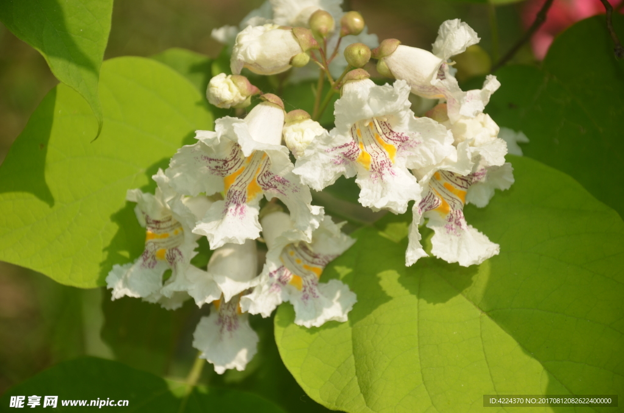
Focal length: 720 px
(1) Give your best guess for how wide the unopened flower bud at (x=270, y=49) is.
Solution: roughly 0.6 in
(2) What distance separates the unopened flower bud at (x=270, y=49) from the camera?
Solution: Its depth is about 7.9 in.
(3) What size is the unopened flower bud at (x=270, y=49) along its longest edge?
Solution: It measures roughly 0.9 in.
